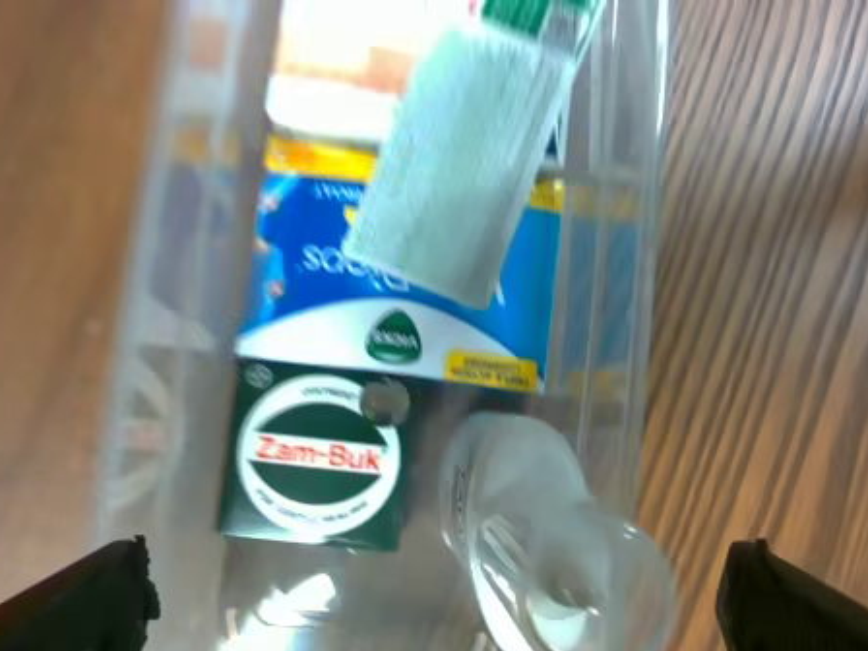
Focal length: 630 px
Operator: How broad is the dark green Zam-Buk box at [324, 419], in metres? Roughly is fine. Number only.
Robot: 0.07
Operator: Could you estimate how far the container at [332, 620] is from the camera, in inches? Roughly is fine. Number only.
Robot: 10
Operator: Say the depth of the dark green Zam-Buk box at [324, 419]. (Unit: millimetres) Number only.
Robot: 233
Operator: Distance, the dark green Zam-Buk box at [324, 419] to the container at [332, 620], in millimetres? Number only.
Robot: 88
